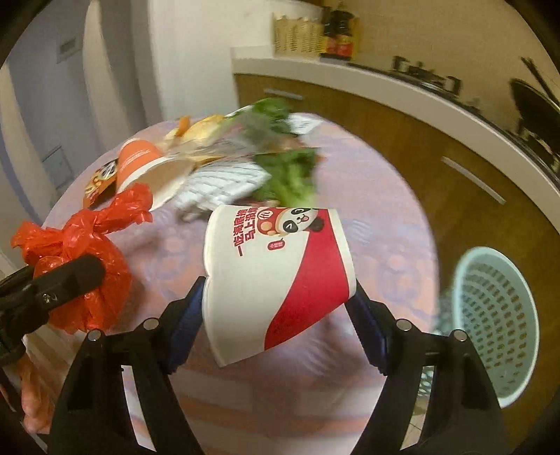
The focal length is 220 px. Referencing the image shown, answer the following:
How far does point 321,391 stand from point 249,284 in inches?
3.47

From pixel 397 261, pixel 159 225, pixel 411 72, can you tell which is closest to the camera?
pixel 397 261

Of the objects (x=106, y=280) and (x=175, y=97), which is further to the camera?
(x=175, y=97)

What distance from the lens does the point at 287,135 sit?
0.740 ft

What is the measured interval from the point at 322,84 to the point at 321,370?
0.480 metres

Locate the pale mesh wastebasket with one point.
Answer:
(496, 325)

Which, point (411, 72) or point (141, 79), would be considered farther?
point (141, 79)

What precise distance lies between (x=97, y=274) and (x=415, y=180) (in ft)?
1.555

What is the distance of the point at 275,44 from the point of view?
20.91 inches

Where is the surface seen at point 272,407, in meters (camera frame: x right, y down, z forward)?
(-0.004, 0.111, 0.099)

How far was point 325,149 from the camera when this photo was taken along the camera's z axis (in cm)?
28.4

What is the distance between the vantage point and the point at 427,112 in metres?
0.257

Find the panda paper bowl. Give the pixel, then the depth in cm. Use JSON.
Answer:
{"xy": [276, 276], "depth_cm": 9.2}

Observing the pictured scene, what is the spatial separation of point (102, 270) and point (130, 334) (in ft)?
0.149

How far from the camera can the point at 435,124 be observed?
257 mm

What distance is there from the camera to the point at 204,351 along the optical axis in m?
0.122

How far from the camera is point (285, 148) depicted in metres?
0.217

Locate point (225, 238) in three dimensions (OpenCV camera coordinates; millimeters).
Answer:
(-28, 6, 111)

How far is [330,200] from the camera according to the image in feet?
0.713
